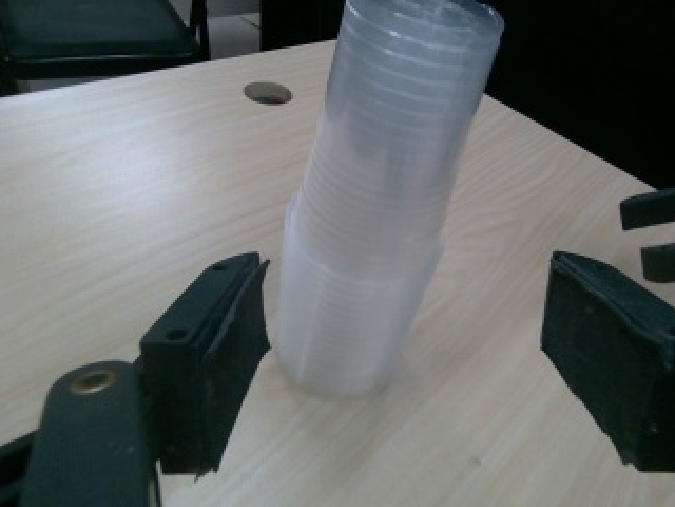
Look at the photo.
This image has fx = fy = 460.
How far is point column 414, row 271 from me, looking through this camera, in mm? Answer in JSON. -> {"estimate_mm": 195}
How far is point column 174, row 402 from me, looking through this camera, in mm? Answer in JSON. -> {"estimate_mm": 71}
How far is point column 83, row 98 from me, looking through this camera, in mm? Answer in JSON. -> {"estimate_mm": 412}
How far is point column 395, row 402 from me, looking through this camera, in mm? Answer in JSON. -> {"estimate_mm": 251}
